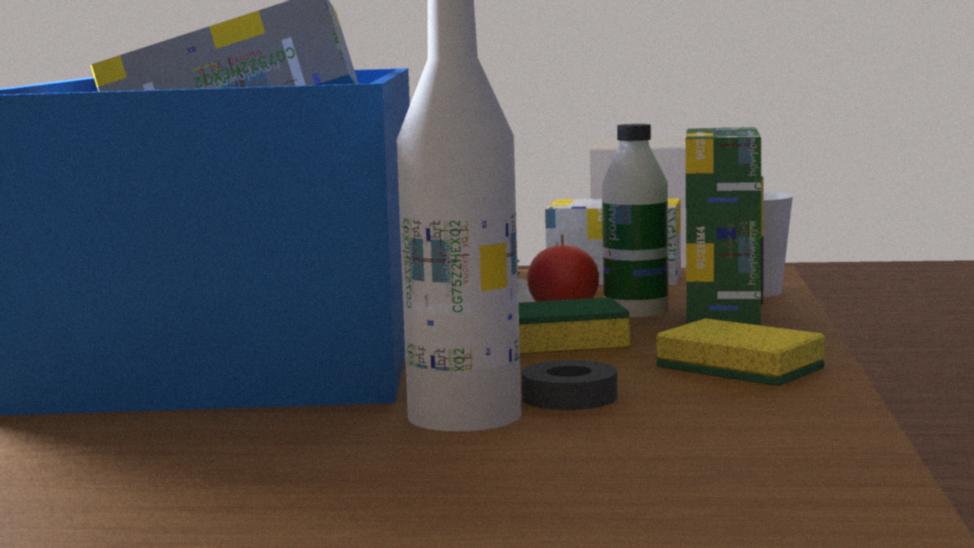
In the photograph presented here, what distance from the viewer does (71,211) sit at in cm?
96.7

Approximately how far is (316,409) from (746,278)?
36.9cm

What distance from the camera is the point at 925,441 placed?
3251 mm

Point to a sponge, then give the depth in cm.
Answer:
(741,351), 102.5 cm

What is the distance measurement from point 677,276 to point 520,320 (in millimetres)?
348

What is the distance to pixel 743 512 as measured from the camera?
2.466 feet

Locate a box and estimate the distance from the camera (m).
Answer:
(723,224), 1.133 m

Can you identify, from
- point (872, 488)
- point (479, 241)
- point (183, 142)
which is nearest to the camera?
point (872, 488)

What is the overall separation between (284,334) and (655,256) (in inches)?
15.86

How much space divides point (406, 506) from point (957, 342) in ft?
12.262

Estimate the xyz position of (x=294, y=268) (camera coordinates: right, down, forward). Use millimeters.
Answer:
(-132, -4, 975)

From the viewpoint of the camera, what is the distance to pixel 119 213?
0.967 m

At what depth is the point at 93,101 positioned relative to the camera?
0.954 m

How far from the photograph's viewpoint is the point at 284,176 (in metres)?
0.964

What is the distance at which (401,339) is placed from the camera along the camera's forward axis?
1089 millimetres

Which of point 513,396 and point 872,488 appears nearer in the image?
point 872,488

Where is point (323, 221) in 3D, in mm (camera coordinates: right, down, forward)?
(-111, -36, 970)

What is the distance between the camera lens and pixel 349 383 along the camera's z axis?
0.989 m

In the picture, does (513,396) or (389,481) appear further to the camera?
(513,396)
